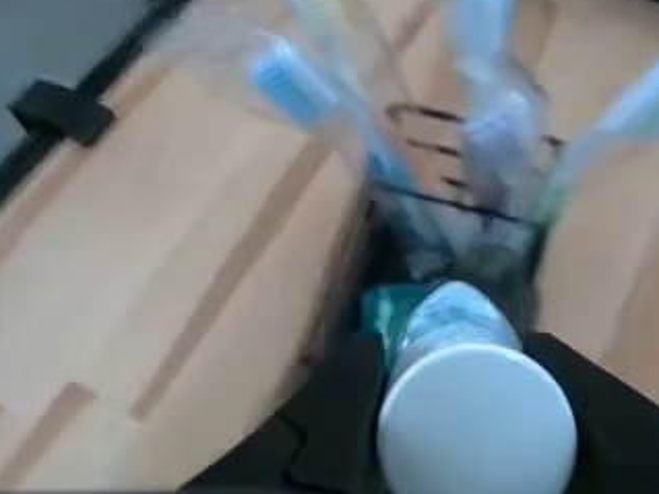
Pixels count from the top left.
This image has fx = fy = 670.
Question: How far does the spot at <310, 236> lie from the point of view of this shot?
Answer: 359 mm

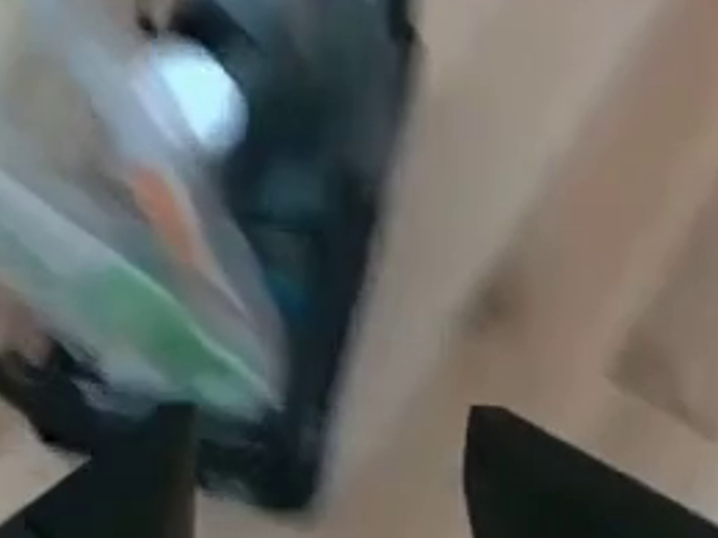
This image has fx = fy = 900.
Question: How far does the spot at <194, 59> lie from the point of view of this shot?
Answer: 185 mm

